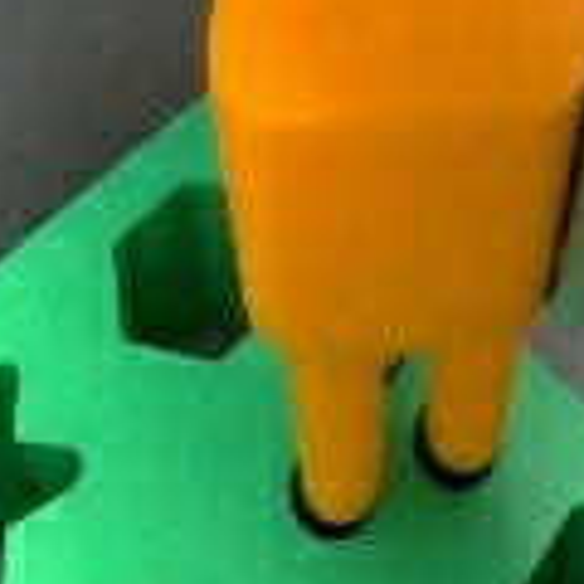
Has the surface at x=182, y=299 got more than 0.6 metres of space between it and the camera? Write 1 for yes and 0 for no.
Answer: 0
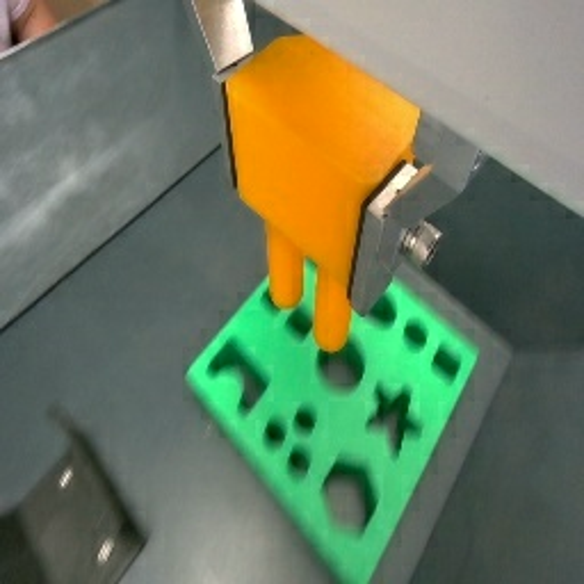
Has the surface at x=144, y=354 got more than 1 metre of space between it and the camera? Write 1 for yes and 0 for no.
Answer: 0
